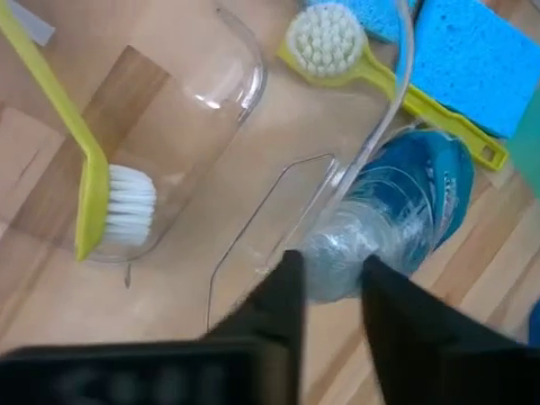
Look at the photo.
Can you measure the yellow brush at pixel (x=329, y=48) to the point at (x=286, y=147)? Report lengths in centimeters. Answer: 5.8
Distance of the yellow brush at pixel (x=329, y=48) from the lens? Report lengths in centimeters. Answer: 18.1
How far is the point at (x=388, y=120) located from the point at (x=177, y=263)? Report lengths in centimeters. Answer: 15.1
